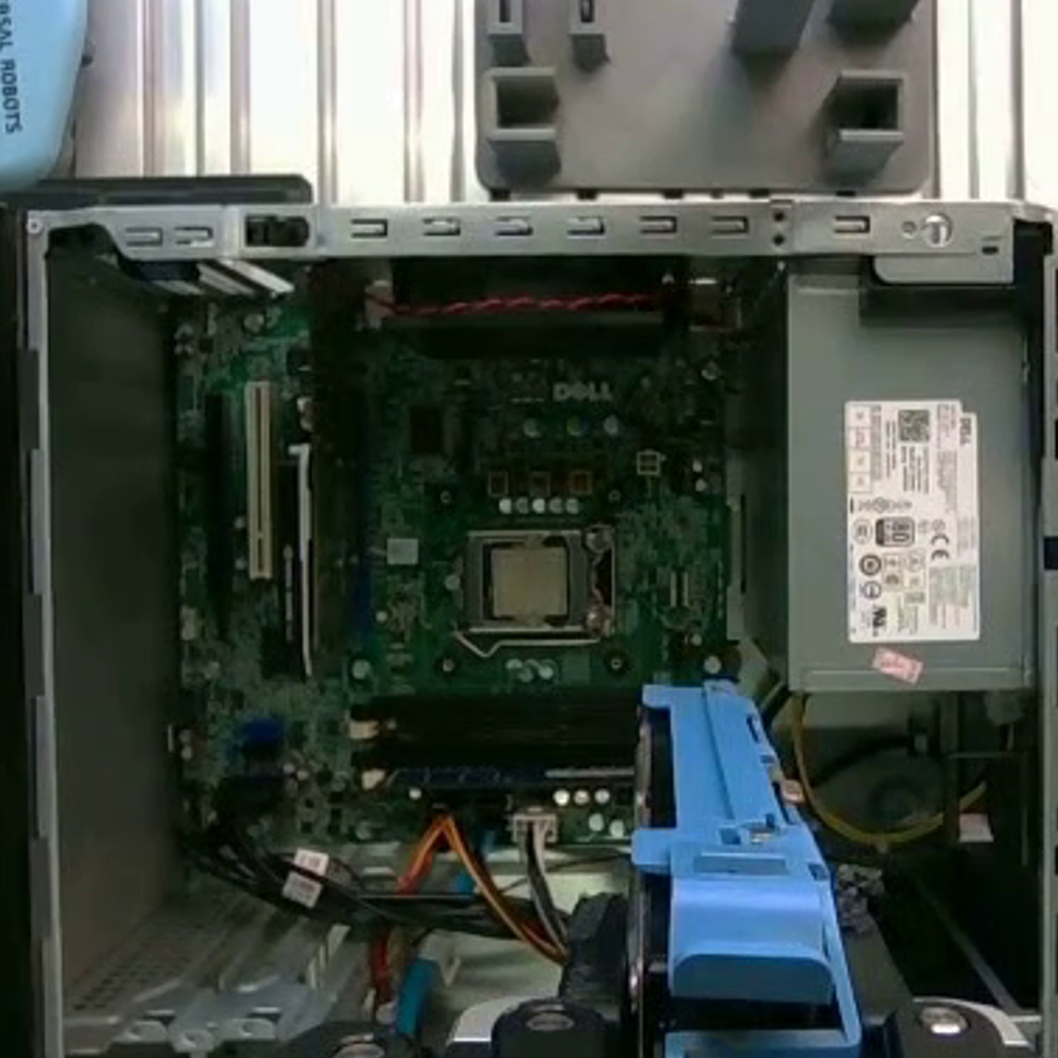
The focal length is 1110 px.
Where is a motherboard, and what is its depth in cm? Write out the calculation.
Location: (461, 534)
Opposite edges: (181, 568), (728, 568)
Size in the image = 728 − 181 = 547 px
Actual size ≈ 24.3 cm
Depth = focal length × actual size / size in the image = 1110 × 24.3 / 547 = 49.3 cm
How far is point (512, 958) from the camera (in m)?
0.516
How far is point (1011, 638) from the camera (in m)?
0.358
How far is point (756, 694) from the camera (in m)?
0.505
